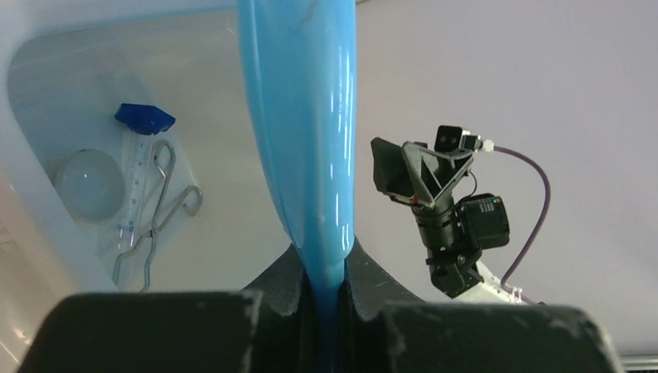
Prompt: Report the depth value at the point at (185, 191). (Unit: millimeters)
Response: Approximately 447 millimeters.

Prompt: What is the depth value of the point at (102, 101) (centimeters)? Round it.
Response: Roughly 36 centimeters.

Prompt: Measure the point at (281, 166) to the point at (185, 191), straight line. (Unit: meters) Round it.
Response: That's roughly 0.39 meters.

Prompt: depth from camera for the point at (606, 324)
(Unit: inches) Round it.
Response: Close to 35 inches.

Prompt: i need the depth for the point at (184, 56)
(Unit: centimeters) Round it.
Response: Maybe 49 centimeters.

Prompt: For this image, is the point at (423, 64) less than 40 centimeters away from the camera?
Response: no

